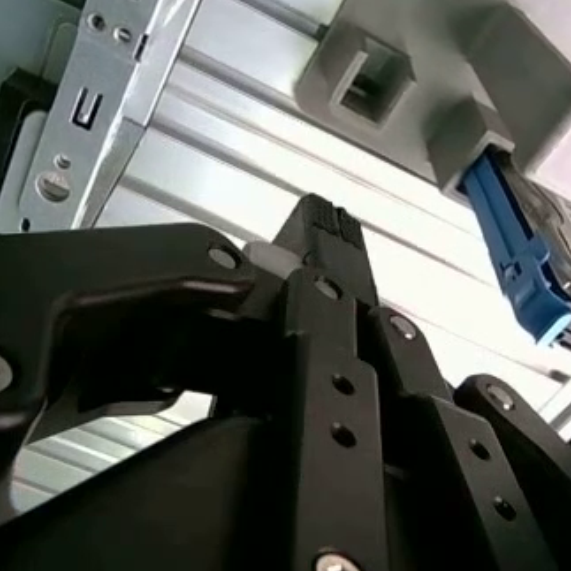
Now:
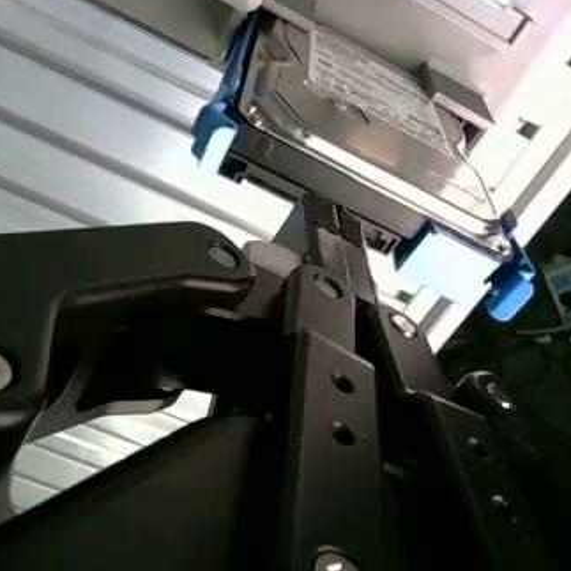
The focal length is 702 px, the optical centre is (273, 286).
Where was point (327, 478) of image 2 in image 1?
on the gripper
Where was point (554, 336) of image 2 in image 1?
out of view
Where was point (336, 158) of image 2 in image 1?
out of view
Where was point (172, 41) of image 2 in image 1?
[382, 157]
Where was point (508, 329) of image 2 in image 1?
hidden
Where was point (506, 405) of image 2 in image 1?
on the gripper
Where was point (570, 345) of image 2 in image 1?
out of view
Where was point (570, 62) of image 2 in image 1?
out of view
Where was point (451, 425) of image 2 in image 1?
on the gripper
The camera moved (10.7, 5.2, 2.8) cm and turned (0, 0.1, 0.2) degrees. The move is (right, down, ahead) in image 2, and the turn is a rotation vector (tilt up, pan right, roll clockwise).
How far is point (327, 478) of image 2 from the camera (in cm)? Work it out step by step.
In image 1: it moves with the camera, so can't triangulate
Depth by eye ≈ 7.7 cm
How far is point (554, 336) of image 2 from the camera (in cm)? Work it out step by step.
In image 1: out of view, so can't triangulate
Depth by eye ≈ 143.5 cm
